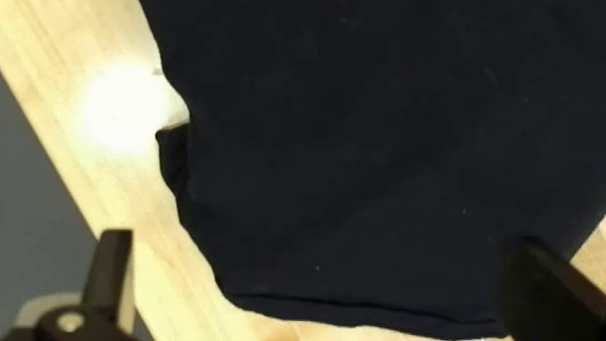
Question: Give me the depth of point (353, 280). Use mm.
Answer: 398

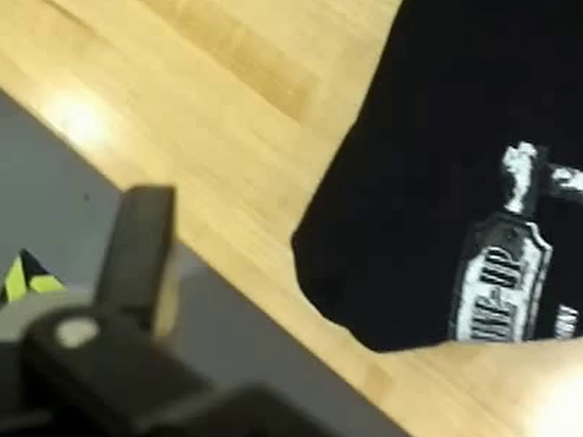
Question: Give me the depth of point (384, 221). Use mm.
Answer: 456

